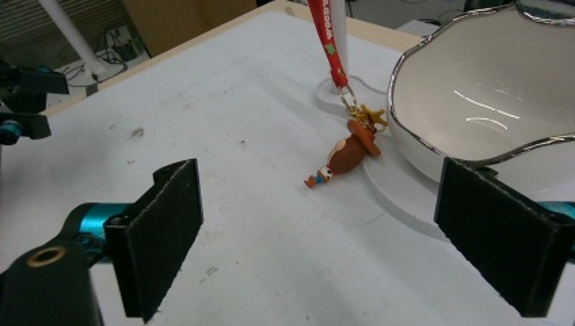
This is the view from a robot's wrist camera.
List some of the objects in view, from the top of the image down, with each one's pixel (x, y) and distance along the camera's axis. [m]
red lanyard strap: [334, 60], 0.257 m
white bowl: [495, 87], 0.229 m
brown figurine keychain: [364, 124], 0.255 m

